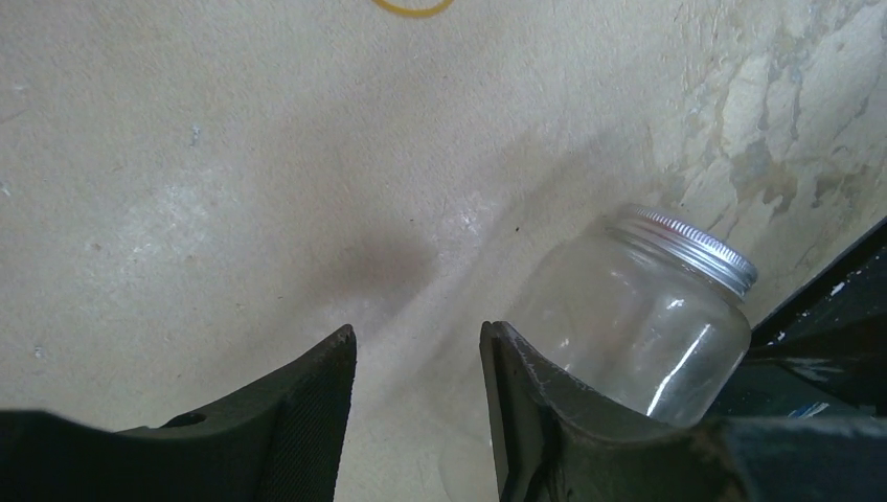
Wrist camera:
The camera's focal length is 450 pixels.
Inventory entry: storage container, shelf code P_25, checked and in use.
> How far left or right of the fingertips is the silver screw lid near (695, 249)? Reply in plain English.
Probably 11.4 cm to the right.
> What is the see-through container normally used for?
It is normally used for storing food or small items.
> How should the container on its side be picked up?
Grip it gently but firmly around the body, since it is smooth and could roll or slip.
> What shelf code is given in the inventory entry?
The shelf code is P_25.
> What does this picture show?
A clear jar with a metal lid lies on its side on a worn beige surface, with two dark gripper fingers at the bottom edge and part of a yellow ring at the top.
